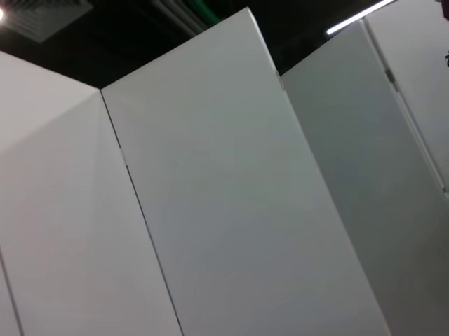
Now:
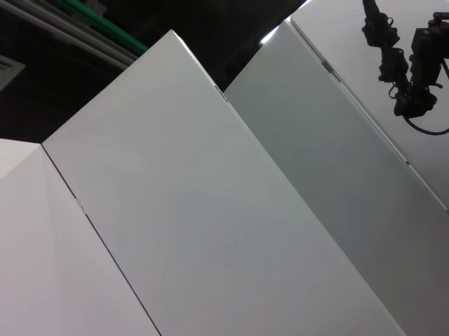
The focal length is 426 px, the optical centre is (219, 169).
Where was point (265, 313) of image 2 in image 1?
[271, 297]
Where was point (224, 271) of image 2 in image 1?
[241, 249]
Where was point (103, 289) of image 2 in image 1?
[128, 237]
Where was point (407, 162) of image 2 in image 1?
[444, 189]
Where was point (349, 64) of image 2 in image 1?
[412, 77]
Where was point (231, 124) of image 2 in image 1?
[283, 112]
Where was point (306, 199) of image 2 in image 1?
[334, 200]
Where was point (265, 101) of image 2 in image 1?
[318, 95]
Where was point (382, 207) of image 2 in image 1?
[408, 226]
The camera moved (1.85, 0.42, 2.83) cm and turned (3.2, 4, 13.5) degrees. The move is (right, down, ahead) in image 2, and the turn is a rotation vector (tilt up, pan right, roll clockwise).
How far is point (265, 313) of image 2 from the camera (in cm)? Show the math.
Same point in image 1: (271, 297)
Lens distortion: small
With the camera's turn undone = (271, 297) rotated by (-3.2, -4, -13.5) degrees = (273, 310)
Shift in x = 273 - 265 = 8 px, too small to triangulate
Depth by eye ≈ 78.8 cm
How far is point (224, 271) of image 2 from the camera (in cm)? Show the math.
Same point in image 1: (241, 249)
Lens distortion: small
With the camera's turn undone = (241, 249) rotated by (-3.2, -4, -13.5) degrees = (233, 270)
Shift in x = 233 - 224 = 9 px, too small to triangulate
Depth by eye ≈ 80.7 cm
